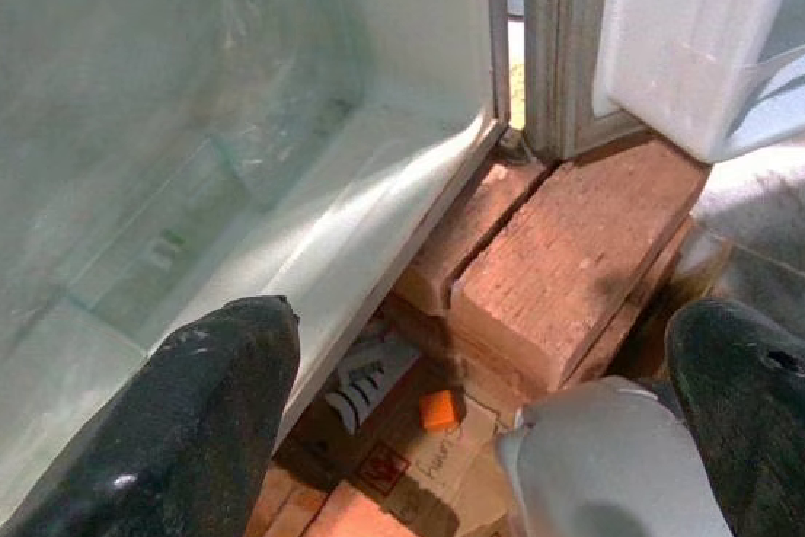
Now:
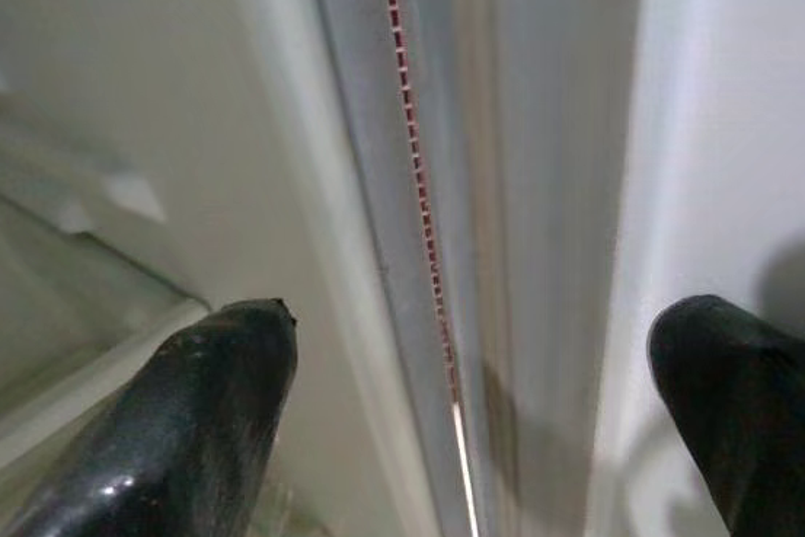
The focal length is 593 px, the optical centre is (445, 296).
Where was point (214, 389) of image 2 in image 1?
on the gripper
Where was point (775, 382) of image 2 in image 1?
on the gripper
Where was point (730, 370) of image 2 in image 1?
on the gripper
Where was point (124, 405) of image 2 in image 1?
on the gripper
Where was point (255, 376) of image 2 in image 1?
on the gripper
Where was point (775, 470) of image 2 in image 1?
on the gripper
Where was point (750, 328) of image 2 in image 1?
on the gripper
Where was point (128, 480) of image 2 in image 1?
on the gripper
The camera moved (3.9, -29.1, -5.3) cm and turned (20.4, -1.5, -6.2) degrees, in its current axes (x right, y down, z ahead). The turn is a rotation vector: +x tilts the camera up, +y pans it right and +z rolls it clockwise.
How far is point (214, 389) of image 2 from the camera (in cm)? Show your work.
Match in image 1: it moves with the camera, so can't triangulate
Depth ≈ 6.8 cm
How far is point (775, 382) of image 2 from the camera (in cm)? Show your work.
Match in image 1: it moves with the camera, so can't triangulate
Depth ≈ 7.0 cm
